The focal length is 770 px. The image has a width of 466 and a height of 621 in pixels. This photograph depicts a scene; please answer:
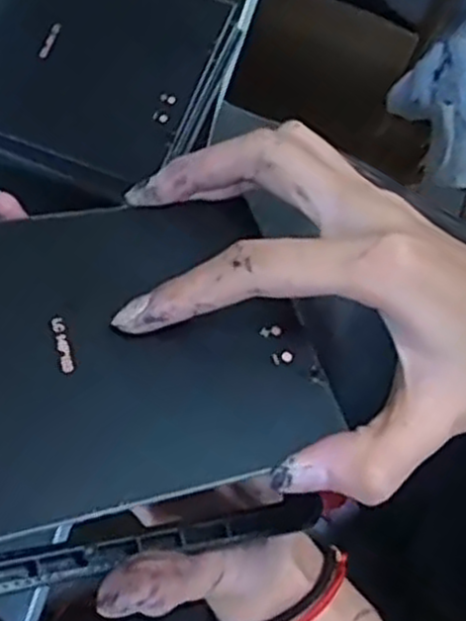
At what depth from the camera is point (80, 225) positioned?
260 mm

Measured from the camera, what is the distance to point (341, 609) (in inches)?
12.51

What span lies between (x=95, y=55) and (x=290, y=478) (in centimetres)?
23.2

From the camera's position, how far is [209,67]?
1.170 ft

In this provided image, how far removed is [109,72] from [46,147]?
4.7cm

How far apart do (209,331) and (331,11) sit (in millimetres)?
458

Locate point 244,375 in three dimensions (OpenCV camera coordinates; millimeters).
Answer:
(4, 20, 247)

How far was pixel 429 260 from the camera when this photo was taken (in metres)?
0.233

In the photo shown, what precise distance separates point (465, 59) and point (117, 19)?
0.329 m

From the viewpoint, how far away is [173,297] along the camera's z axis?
23.0 cm

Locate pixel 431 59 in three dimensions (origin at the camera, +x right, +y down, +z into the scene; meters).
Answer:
(0.167, -0.210, 0.624)

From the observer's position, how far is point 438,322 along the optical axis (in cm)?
23.3

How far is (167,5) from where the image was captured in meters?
0.364

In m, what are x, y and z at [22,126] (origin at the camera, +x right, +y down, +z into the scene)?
(-0.098, -0.086, 0.352)

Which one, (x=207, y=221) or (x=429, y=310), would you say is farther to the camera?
(x=207, y=221)

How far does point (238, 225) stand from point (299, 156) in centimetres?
3.6

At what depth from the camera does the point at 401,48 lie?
0.614 metres

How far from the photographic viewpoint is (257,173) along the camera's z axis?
0.258 meters

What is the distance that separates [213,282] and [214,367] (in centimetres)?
3.3
